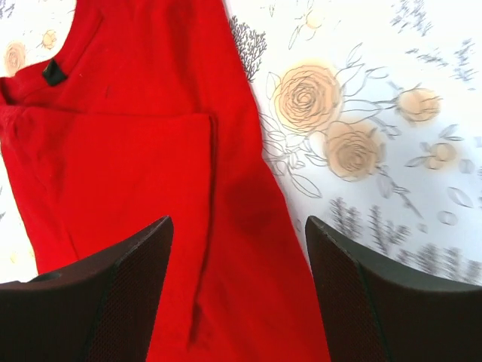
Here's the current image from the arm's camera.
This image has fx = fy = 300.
Compute the offset of the small dark label from the fingertips (where they meet when closed) in the camera frame, x right, y down, z forward, in cm. (-15.6, -11.0, 9.7)
